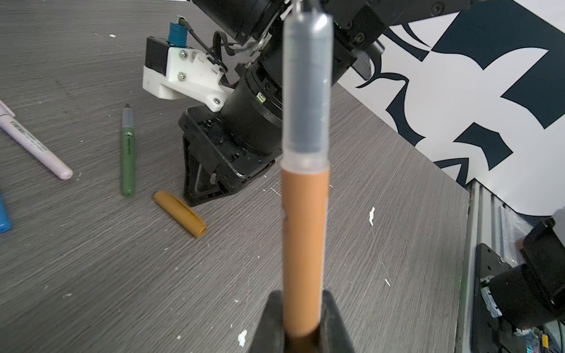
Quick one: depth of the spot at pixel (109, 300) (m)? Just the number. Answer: 0.211
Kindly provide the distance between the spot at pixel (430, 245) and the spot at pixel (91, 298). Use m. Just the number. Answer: 0.420
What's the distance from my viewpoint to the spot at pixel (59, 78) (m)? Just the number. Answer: 0.314
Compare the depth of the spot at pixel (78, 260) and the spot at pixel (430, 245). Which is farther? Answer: spot at pixel (430, 245)
